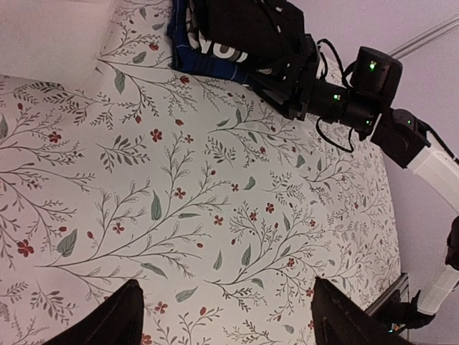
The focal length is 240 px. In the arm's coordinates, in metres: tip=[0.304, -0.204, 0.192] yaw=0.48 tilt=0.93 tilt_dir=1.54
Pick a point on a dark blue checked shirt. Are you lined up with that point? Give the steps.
Dark blue checked shirt: pixel (187, 60)
Where the gripper would land if lowered straight down: (135, 262)
Offset right in the image ≈ 0.034 m
Offset up in the image ≈ 0.273 m
Image right, in the arm's axes = (cos(yaw), sin(yaw)) = (cos(0.48), sin(0.48)) = (0.887, 0.462)
Image up, in the arm's axes = (-sin(yaw), cos(yaw)) = (-0.462, 0.887)
Move = offset right × image right + offset up × image up = 0.034 × (0.887, 0.462) + 0.273 × (-0.462, 0.887) = (-0.096, 0.258) m
New position = tip + move = (0.304, -0.204) + (-0.096, 0.258) = (0.208, 0.054) m
Length of the move = √((-0.096)² + 0.258²) = 0.275 m
Lined up (within 0.02 m)? 0.275 ≥ 0.02, so no
